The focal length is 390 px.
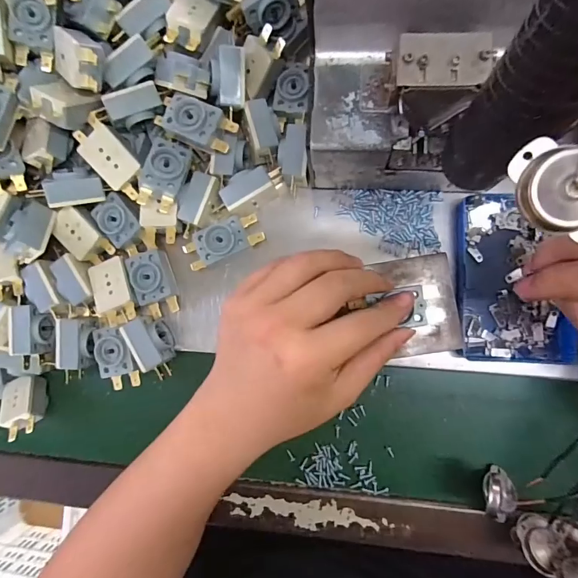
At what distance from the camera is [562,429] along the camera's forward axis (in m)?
0.290

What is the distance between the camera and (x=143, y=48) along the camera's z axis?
10.40 inches

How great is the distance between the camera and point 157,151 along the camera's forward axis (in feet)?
0.849

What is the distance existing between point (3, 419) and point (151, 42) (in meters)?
0.305

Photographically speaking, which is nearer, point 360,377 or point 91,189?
point 360,377

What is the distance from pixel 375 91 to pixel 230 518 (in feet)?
1.039

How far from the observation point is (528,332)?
26.4cm

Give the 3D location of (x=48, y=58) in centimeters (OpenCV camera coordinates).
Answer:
(-16.3, -15.7, 26.2)

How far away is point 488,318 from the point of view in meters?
0.269

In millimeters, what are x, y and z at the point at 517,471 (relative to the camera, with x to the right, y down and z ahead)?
(174, 139, 294)

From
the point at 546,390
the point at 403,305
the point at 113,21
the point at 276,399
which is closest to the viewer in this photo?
the point at 276,399

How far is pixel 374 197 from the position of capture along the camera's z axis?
28.2cm

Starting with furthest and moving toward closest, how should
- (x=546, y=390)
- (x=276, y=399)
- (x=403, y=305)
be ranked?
(x=546, y=390)
(x=403, y=305)
(x=276, y=399)

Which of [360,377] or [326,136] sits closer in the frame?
[326,136]

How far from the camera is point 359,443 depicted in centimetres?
30.0

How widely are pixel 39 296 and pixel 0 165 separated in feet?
0.305

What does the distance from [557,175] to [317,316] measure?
0.122 m

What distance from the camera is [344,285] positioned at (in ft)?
0.710

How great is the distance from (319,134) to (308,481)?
0.253 metres

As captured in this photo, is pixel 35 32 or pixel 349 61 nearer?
pixel 349 61

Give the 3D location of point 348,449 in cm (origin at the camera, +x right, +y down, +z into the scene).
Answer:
(4.7, 12.5, 30.1)

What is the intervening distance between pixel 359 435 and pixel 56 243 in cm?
27.2

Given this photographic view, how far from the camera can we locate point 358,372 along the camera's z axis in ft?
0.765
